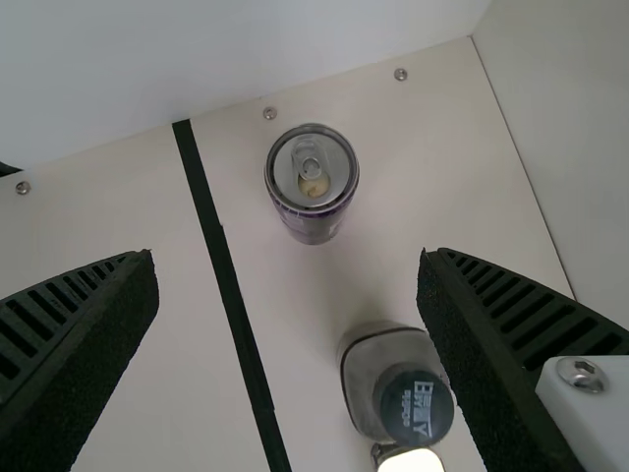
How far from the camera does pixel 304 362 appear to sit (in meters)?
0.36

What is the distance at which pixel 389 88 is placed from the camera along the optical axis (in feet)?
1.28

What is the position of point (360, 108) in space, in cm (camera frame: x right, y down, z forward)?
(4.5, -12.8, 38.9)

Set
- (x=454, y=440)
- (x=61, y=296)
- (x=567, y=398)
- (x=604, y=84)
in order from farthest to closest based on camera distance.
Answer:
(x=454, y=440), (x=604, y=84), (x=61, y=296), (x=567, y=398)

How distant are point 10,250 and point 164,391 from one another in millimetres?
205

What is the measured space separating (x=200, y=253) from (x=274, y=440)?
7.28 inches

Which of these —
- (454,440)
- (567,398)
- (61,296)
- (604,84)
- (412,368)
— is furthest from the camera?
(454,440)

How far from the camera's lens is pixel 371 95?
39.1 centimetres

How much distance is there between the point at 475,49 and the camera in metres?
0.40

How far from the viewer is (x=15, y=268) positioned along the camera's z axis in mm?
369

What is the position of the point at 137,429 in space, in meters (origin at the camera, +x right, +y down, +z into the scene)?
(-0.163, 0.177, 0.349)

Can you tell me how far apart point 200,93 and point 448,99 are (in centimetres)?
24.4

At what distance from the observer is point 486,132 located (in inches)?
15.17

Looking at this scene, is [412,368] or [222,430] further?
[222,430]

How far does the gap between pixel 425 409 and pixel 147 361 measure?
268 millimetres

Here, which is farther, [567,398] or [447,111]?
[447,111]

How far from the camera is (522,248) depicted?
370 millimetres

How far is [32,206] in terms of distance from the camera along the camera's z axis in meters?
0.38

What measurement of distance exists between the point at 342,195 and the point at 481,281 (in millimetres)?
139

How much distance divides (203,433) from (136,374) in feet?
0.27

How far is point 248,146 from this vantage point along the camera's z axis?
38.4 cm

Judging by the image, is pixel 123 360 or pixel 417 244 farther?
pixel 417 244

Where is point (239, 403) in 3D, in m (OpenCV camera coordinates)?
(-0.069, 0.154, 0.351)
